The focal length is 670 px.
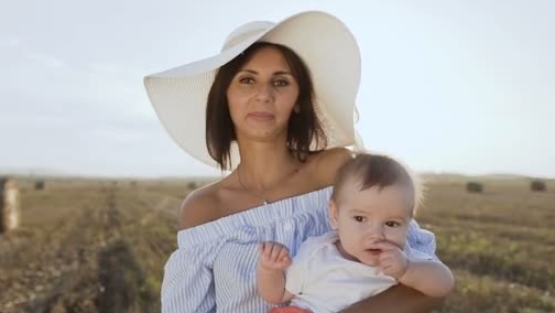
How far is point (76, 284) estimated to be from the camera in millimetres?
8191

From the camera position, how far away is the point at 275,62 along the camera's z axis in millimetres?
3094

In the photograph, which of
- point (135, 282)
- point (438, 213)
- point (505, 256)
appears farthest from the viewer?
point (438, 213)

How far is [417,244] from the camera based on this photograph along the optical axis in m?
2.68

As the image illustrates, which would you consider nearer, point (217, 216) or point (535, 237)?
point (217, 216)

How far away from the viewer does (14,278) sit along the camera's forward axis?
8822 millimetres

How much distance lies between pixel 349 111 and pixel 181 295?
3.96ft

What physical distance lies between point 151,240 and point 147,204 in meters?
13.3

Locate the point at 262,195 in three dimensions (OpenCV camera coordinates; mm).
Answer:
(-70, 182, 3116)

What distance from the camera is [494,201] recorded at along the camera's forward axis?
24.3 meters

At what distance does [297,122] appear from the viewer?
10.9 ft

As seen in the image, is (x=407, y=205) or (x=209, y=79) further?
(x=209, y=79)

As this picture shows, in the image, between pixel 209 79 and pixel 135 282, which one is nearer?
pixel 209 79

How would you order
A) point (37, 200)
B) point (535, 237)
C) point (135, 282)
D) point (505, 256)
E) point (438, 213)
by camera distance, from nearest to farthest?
point (135, 282) → point (505, 256) → point (535, 237) → point (438, 213) → point (37, 200)

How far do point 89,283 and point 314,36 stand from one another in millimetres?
6059

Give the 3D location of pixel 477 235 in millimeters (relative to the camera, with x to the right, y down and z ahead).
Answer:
(3831, 1509, 12877)

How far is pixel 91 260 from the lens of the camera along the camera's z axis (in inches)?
399

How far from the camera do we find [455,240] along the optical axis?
1201 centimetres

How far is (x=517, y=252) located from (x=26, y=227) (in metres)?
11.9

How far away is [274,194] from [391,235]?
0.84 meters

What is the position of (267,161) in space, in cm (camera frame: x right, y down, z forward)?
(-5, 2, 321)

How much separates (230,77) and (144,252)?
25.9 ft

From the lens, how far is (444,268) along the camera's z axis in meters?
2.42
